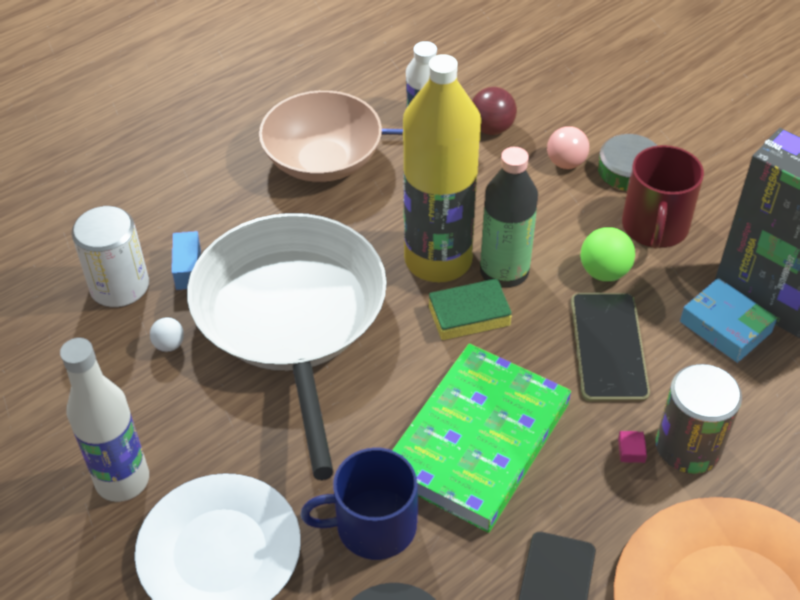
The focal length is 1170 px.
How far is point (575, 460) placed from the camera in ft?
4.286

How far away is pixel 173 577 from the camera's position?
121.0 centimetres

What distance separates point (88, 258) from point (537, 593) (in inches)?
25.48

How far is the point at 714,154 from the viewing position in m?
1.626

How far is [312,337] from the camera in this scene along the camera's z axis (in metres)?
1.417

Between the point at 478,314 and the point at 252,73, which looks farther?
the point at 252,73

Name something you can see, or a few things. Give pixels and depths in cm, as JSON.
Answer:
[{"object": "bowl", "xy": [320, 135], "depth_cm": 165.0}, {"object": "box", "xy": [728, 320], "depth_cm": 139.8}]

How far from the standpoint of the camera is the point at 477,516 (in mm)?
1242

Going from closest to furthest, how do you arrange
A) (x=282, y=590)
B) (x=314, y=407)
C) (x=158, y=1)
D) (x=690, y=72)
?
(x=282, y=590) < (x=314, y=407) < (x=690, y=72) < (x=158, y=1)

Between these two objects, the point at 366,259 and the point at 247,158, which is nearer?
the point at 366,259

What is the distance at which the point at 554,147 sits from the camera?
157.7 centimetres

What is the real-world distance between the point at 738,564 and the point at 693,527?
5.8 centimetres

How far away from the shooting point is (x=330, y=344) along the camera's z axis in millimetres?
1410

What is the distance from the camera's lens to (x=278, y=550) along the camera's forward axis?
1.226m

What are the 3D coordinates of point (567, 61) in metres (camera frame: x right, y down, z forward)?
(0.252, -0.359, 1.760)

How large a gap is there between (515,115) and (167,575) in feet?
2.603

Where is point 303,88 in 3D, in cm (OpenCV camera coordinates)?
(-14.2, -31.2, 172.5)

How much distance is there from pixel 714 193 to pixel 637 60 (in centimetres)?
29.2
